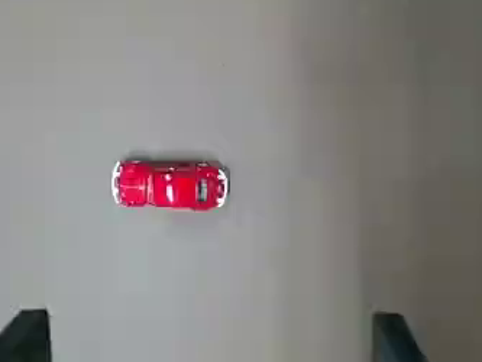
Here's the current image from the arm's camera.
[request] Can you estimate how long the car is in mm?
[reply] roughly 119 mm
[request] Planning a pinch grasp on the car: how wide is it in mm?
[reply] roughly 52 mm
